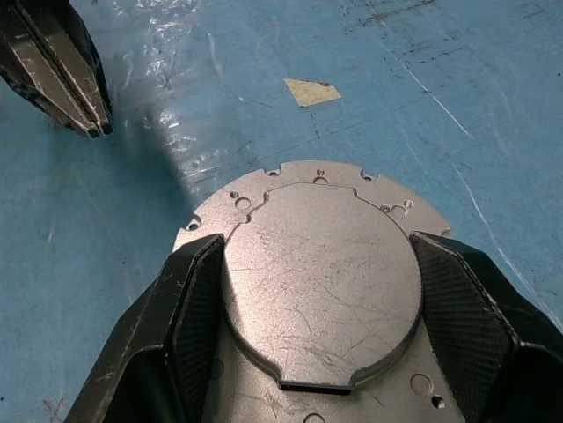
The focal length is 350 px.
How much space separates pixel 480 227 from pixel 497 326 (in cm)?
9.5

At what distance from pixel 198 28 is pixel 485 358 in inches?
10.30

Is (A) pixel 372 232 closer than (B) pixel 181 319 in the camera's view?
No

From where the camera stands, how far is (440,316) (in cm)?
8.3

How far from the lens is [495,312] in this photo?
0.211 feet

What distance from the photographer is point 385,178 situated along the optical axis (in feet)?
0.39

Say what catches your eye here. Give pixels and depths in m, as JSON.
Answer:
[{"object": "lid", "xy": [322, 277], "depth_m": 0.090}]

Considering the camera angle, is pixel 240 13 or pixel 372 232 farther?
pixel 240 13

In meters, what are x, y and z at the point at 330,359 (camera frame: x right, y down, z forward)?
(0.012, 0.033, 0.078)

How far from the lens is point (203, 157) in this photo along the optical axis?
0.595 feet

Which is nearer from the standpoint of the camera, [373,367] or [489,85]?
[373,367]

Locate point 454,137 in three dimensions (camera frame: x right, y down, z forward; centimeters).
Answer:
(8.9, -3.8, 17.3)

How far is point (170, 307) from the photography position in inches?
2.62

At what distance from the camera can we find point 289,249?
96 millimetres

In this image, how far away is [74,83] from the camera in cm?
12.3

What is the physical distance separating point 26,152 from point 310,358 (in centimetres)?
20.2

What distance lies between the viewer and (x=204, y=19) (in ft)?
0.83

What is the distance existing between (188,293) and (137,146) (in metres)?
0.14
